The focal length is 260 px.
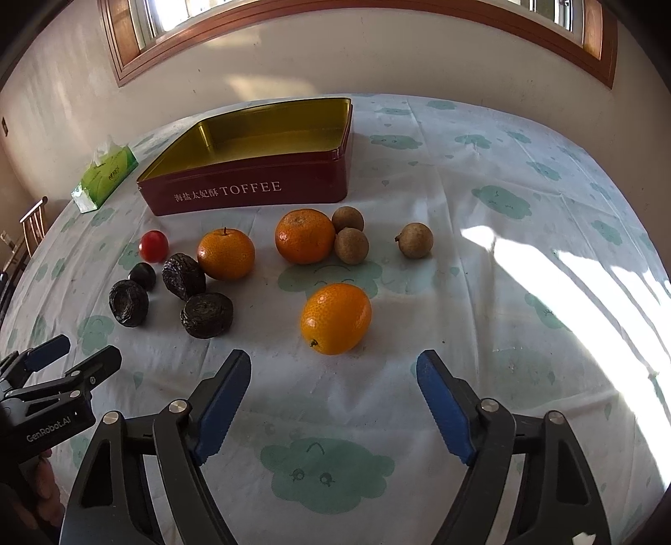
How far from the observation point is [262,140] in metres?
0.318

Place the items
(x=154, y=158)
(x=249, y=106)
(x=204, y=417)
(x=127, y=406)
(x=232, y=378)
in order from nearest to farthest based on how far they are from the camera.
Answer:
1. (x=204, y=417)
2. (x=232, y=378)
3. (x=127, y=406)
4. (x=154, y=158)
5. (x=249, y=106)

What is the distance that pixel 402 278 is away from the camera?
6.70 inches

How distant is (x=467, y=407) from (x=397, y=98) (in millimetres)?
535

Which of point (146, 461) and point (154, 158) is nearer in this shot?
point (146, 461)

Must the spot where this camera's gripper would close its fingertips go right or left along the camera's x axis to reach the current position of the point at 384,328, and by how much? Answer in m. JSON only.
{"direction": "right", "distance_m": 0.029}

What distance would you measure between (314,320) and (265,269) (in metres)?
0.075

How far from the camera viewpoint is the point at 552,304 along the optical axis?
0.146 meters

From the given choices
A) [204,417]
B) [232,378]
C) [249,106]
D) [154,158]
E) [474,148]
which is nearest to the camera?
[204,417]

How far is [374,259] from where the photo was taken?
7.15 inches

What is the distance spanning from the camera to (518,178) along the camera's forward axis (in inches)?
9.25

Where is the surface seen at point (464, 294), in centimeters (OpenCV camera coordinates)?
(8.8, 0.6, 15.8)

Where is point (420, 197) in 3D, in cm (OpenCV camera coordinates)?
(7.8, -7.9, 21.5)

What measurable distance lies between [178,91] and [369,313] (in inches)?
34.64

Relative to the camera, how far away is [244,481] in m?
0.105

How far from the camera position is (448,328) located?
0.146 m

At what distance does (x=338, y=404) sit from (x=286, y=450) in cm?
3.9

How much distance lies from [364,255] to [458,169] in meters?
0.172

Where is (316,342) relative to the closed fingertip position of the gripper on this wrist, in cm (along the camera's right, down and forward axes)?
(-1.0, -0.7, 0.0)

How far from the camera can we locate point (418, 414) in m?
0.120

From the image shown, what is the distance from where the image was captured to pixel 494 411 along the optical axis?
2.50 inches

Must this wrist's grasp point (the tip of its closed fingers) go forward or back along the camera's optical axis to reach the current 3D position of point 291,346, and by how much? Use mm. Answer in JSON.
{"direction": "forward", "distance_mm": 21}

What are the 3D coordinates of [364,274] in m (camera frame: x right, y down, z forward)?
(0.021, -0.007, 0.175)

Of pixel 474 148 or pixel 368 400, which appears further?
pixel 474 148

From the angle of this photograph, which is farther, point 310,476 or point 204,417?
point 310,476

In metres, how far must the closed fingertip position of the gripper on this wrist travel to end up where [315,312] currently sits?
0.025

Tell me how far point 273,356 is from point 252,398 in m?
0.029
